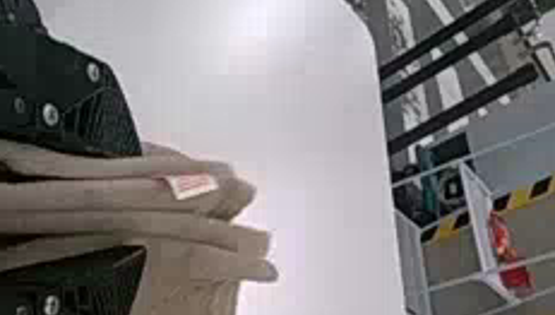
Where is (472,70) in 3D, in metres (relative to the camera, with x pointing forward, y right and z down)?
(5.484, 2.072, -0.917)

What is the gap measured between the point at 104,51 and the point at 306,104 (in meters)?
0.23

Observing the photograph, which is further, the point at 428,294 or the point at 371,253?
the point at 428,294

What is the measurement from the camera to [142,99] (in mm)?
381

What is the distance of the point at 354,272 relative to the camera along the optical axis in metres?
0.47

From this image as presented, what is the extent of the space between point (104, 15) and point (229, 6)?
0.16 m

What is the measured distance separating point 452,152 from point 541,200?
1.961 feet

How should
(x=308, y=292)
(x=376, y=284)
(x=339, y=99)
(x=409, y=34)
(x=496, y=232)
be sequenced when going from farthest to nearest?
(x=409, y=34), (x=496, y=232), (x=339, y=99), (x=376, y=284), (x=308, y=292)

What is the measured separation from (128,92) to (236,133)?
3.88 inches

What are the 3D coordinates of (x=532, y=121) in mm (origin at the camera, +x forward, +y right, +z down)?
(2388, 1203, -172)

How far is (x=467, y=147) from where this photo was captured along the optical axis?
260.6 centimetres

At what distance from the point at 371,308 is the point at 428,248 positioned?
2078 millimetres

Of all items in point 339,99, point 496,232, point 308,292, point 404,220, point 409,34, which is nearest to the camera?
point 308,292

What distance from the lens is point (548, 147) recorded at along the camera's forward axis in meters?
2.23

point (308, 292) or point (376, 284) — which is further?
point (376, 284)

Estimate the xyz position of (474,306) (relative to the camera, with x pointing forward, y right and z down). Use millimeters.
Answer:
(2049, 815, 615)

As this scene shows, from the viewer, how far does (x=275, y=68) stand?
1.763 feet

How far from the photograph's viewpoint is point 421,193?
266.9 centimetres

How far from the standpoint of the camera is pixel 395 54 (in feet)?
11.95

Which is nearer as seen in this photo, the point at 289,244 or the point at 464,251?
the point at 289,244

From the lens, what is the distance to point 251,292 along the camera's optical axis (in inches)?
14.38

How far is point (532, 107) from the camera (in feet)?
7.98

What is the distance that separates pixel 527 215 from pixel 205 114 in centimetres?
209.2
